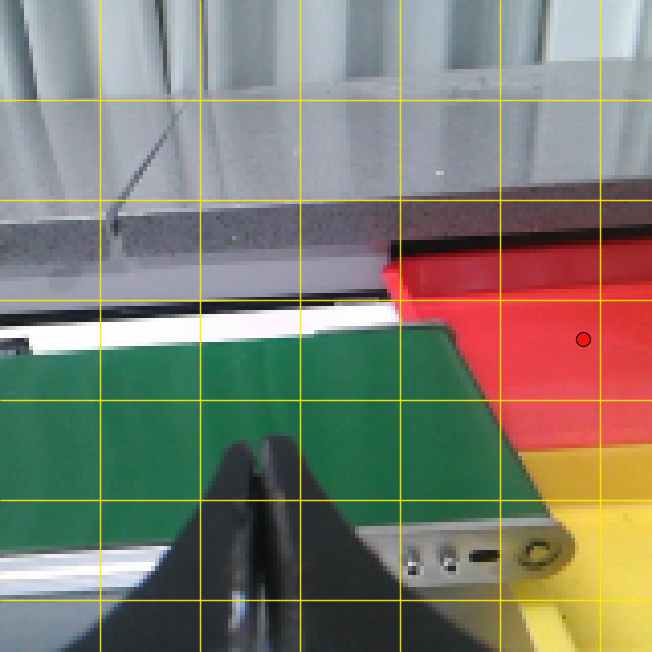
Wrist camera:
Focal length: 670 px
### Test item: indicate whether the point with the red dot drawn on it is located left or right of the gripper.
Right

